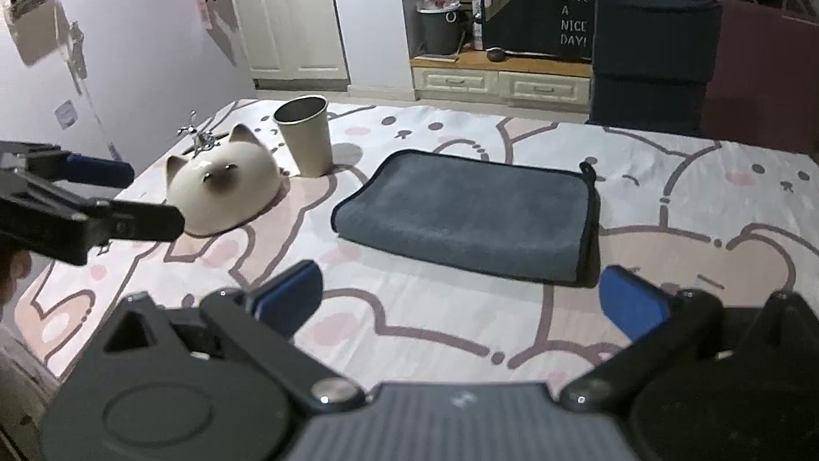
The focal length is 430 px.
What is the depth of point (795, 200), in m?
0.482
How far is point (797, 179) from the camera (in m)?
0.518
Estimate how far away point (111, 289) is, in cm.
43.2
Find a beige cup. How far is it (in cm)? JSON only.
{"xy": [300, 132], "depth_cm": 56.3}
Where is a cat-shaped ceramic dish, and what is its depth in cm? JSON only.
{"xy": [219, 189], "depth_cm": 50.3}
